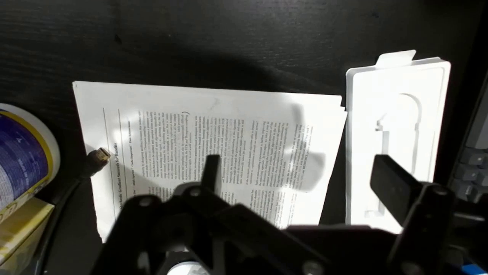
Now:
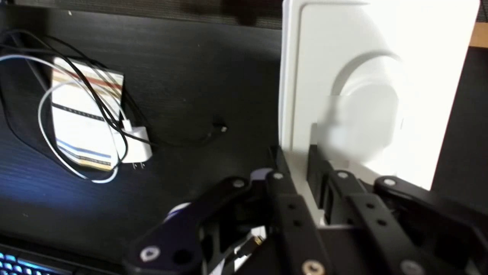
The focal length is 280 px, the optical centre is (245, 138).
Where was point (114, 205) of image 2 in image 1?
out of view
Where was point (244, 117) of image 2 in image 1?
out of view
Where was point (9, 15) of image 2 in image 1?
out of view
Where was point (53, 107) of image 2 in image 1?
out of view
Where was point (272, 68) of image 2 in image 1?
out of view
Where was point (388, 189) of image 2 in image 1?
on the gripper
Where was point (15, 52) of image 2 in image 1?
out of view
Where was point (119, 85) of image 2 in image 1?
out of view
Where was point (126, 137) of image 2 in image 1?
out of view
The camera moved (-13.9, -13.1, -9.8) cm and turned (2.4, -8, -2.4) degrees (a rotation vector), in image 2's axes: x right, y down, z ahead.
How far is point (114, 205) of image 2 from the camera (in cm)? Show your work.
In image 1: out of view, so can't triangulate
Depth by eye ≈ 46.0 cm
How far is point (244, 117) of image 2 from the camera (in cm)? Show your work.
In image 1: out of view, so can't triangulate
Depth by eye ≈ 37.5 cm
